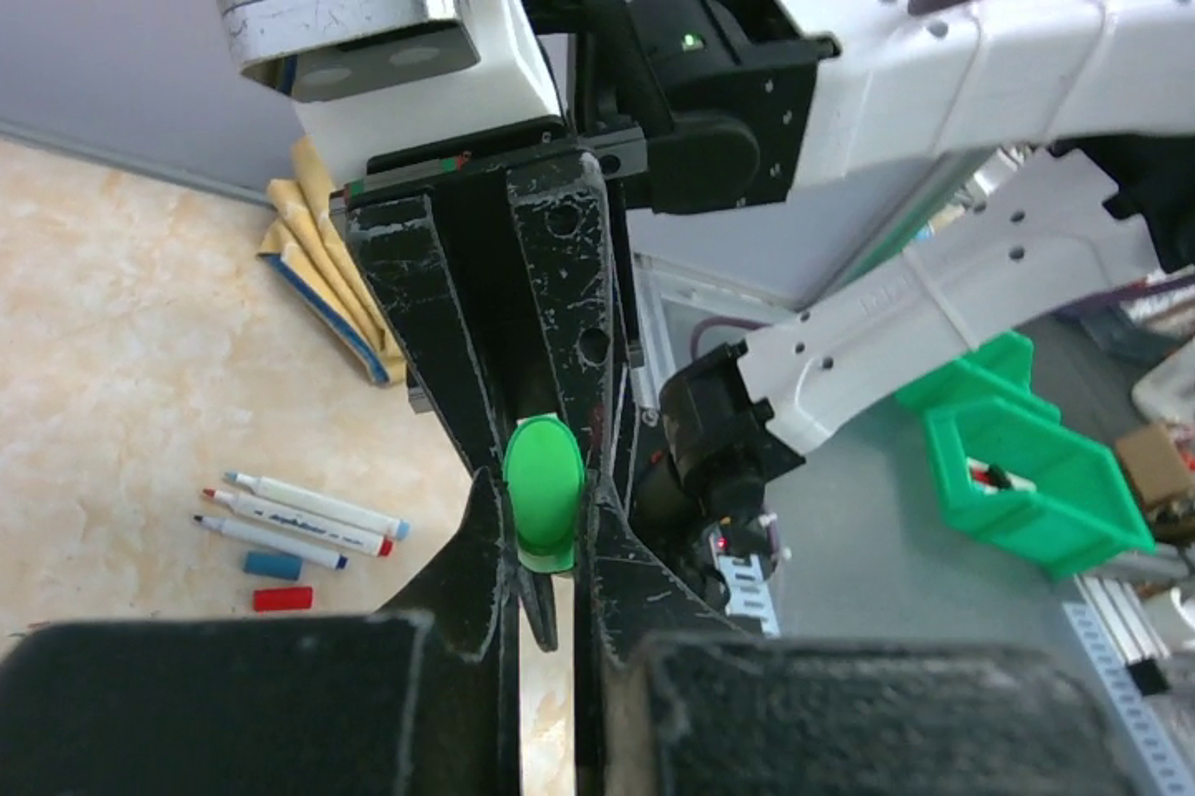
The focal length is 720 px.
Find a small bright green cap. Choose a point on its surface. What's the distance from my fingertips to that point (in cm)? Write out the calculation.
Where the fingertips would meet: at (552, 491), depth: about 14.9 cm
Small bright green cap: at (543, 465), depth: about 13.1 cm
Forward = object depth - fingertip depth = 13.1 - 14.9 = -1.8 cm
Right of the fingertips: about -0.2 cm
Down from the fingertips: about -0.7 cm
Straight-line distance = sqrt(forward^2 + right^2 + down^2) = sqrt((-1.8)^2 + (-0.2)^2 + (-0.7)^2) = 1.9 cm
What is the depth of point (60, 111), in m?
0.521
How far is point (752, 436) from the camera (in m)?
0.405
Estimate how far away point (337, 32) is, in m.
0.130
